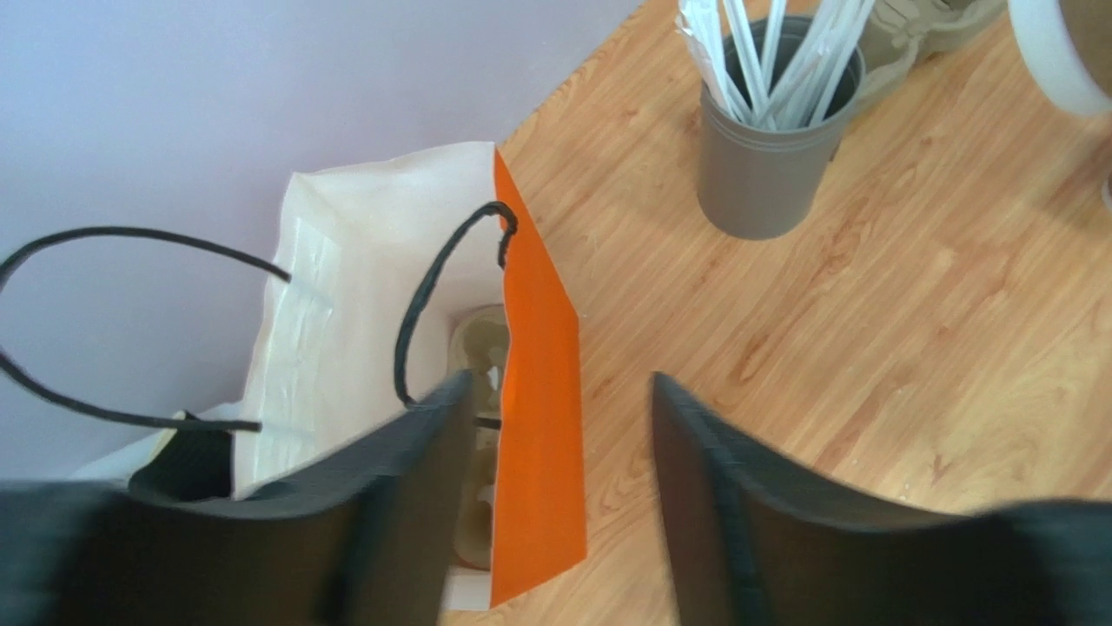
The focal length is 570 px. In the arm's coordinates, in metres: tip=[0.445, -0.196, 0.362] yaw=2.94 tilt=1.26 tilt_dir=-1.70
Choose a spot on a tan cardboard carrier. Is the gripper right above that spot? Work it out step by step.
Tan cardboard carrier: at (477, 339)
Where the gripper would land: (653, 493)
Error right in the image ≈ -0.159 m
Error up in the image ≈ 0.141 m
Image right, in the arm's axes = (cos(yaw), sin(yaw)) = (cos(2.94), sin(2.94)) = (-0.980, 0.200)
Image up, in the arm's axes = (-sin(yaw), cos(yaw)) = (-0.200, -0.980)
Move = error right · image right + error up · image up = -0.159 · (-0.980, 0.200) + 0.141 · (-0.200, -0.980) = (0.128, -0.170) m
New position = tip + move = (0.445, -0.196) + (0.128, -0.170) = (0.573, -0.366) m
Length of the move = √(0.128² + (-0.170)²) = 0.213 m
Lined up (within 0.02 m)? 0.213 ≥ 0.02, so no
